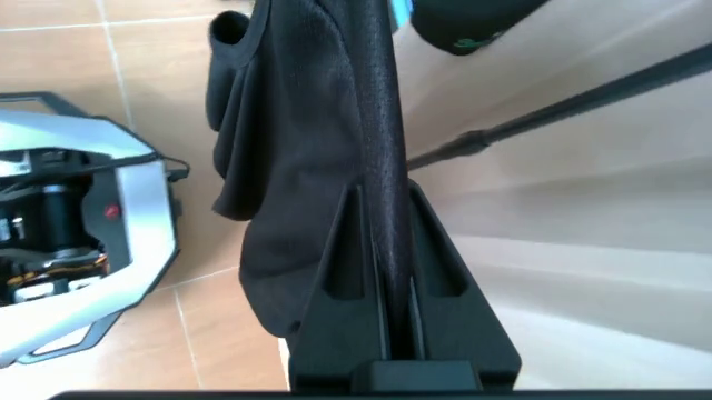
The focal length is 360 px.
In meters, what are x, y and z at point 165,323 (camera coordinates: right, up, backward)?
(-0.557, -0.372, -1.054)

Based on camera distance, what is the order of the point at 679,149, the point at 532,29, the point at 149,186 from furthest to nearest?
1. the point at 149,186
2. the point at 532,29
3. the point at 679,149

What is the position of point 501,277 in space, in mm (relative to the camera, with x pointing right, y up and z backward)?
(377, -200, -907)

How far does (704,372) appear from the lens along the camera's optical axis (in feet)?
1.70

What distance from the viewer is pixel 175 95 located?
1.06 metres

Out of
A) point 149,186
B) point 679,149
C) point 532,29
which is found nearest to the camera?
point 679,149

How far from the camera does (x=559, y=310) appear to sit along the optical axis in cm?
74.6

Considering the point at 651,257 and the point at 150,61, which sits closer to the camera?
the point at 651,257

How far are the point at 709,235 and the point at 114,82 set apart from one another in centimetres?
132.4

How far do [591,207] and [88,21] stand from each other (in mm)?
1320

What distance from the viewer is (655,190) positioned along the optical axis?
0.54 m

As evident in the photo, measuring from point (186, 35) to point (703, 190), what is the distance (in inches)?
49.12

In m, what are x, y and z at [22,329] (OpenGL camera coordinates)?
(-0.690, -0.274, -0.738)

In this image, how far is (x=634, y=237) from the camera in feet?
1.85

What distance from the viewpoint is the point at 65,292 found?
2.688ft

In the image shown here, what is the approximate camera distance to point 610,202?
608 millimetres

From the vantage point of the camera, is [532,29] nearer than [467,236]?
Yes

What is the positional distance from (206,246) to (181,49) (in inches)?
23.59

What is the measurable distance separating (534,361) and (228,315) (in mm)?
868

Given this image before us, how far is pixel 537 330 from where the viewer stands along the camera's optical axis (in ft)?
2.67

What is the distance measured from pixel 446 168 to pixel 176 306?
0.89 metres

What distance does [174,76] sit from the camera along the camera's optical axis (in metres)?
1.06
